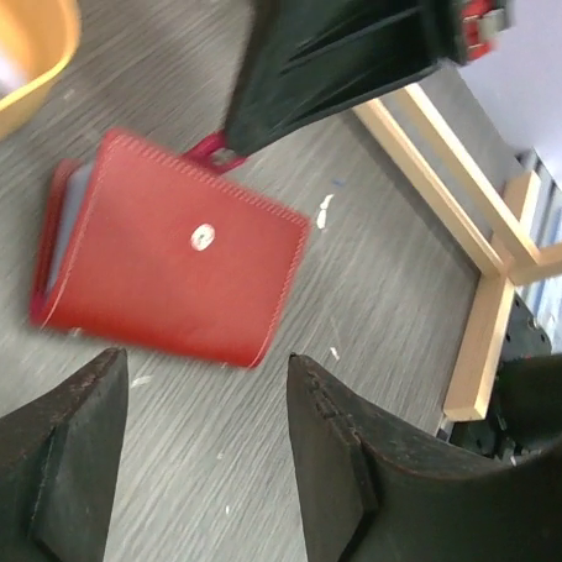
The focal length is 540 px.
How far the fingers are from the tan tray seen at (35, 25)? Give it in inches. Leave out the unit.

6.6

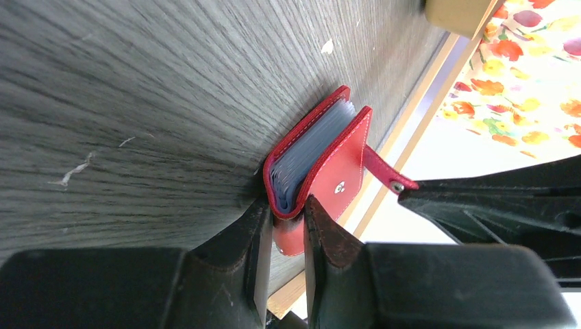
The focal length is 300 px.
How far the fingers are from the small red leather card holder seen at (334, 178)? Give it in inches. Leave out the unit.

1.1

